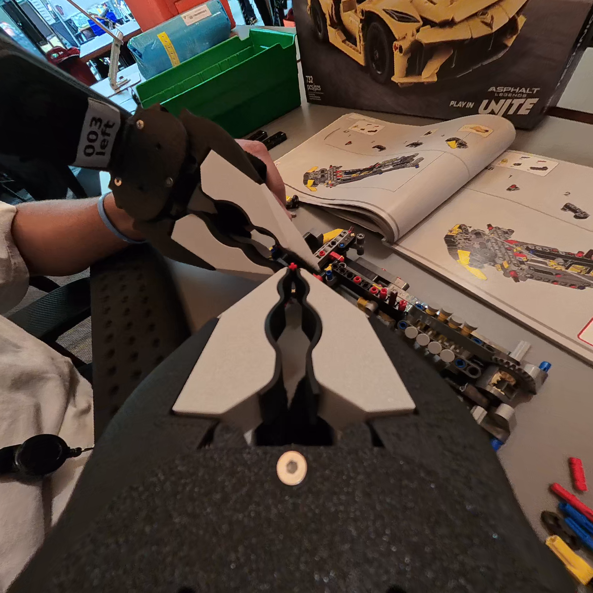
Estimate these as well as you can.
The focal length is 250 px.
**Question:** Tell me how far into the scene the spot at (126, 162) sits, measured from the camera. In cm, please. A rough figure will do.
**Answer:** 17 centimeters

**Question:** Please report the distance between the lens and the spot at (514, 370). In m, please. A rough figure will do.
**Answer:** 0.15 meters

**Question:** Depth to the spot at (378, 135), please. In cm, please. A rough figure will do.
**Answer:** 38 centimeters

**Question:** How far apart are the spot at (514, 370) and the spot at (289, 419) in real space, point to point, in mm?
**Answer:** 153 millimeters

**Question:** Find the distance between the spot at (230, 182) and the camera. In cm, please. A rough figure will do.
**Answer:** 16 centimeters

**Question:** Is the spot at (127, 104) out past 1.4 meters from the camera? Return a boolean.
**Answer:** False

